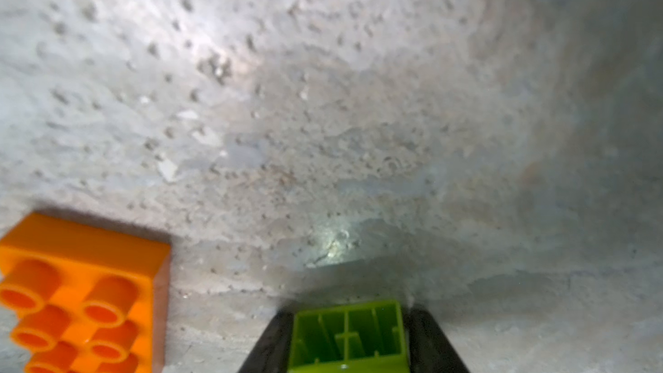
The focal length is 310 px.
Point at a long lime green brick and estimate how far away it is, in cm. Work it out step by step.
Location: (348, 357)
Edge pixels: (289, 372), (407, 359)
Span in the image = √((407 − 289)² + (372 − 359)²) = 119 px
Real span ≈ 3.1 cm
Distance = focal length × real span ÷ span in the image = 310 × 3.1 ÷ 119 = 8.1 cm
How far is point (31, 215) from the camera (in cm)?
6.8
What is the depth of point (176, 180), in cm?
6.5
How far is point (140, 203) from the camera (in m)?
0.07
